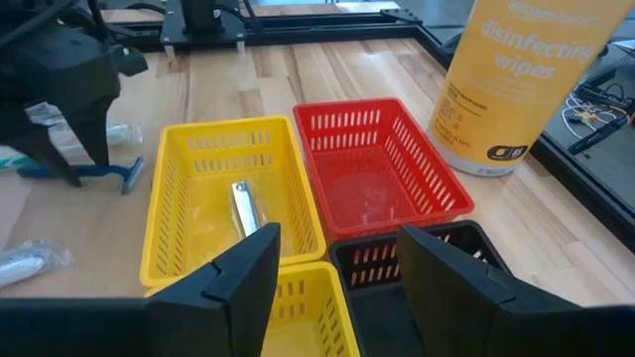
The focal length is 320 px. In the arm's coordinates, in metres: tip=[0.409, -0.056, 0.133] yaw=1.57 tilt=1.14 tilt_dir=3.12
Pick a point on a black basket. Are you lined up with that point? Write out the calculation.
Black basket: pixel (364, 256)
Going straight down, the gripper lands: below the picture
Gap right in the picture ≈ 0.027 m
Gap up in the picture ≈ 0.056 m
Picture right, in the arm's axes = (cos(yaw), sin(yaw)) = (cos(1.57), sin(1.57)) = (0.001, 1.000)
Picture up, in the arm's axes = (-sin(yaw), cos(yaw)) = (-1.000, 0.001)
Move = gap right × picture right + gap up × picture up = 0.027 × (0.001, 1.000) + 0.056 × (-1.000, 0.001) = (-0.056, 0.027) m
Target = tip + move = (0.409, -0.056) + (-0.056, 0.027) = (0.353, -0.029) m
Distance to move = √((-0.056)² + 0.027²) = 0.062 m
Lined up (within 0.02 m)? 0.062 ≥ 0.02, so no
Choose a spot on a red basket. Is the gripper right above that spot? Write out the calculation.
Red basket: pixel (387, 184)
Going straight down, the gripper lands: below the picture
Gap right in the picture ≈ 0.068 m
Gap up in the picture ≈ 0.163 m
Picture right, in the arm's axes = (cos(yaw), sin(yaw)) = (cos(1.57), sin(1.57)) = (0.001, 1.000)
Picture up, in the arm's axes = (-sin(yaw), cos(yaw)) = (-1.000, 0.001)
Move = gap right × picture right + gap up × picture up = 0.068 × (0.001, 1.000) + 0.163 × (-1.000, 0.001) = (-0.163, 0.068) m
Target = tip + move = (0.409, -0.056) + (-0.163, 0.068) = (0.246, 0.012) m
Distance to move = √((-0.163)² + 0.068²) = 0.177 m
Lined up (within 0.02 m)? 0.177 ≥ 0.02, so no
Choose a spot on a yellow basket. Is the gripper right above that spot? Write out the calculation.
Yellow basket: pixel (214, 154)
Going straight down, the gripper lands: below the picture
Gap right in the picture ≈ -0.102 m
Gap up in the picture ≈ 0.171 m
Picture right, in the arm's axes = (cos(yaw), sin(yaw)) = (cos(1.57), sin(1.57)) = (0.001, 1.000)
Picture up, in the arm's axes = (-sin(yaw), cos(yaw)) = (-1.000, 0.001)
Move = gap right × picture right + gap up × picture up = -0.102 × (0.001, 1.000) + 0.171 × (-1.000, 0.001) = (-0.171, -0.102) m
Target = tip + move = (0.409, -0.056) + (-0.171, -0.102) = (0.238, -0.158) m
Distance to move = √((-0.171)² + (-0.102)²) = 0.199 m
Lined up (within 0.02 m)? 0.199 ≥ 0.02, so no
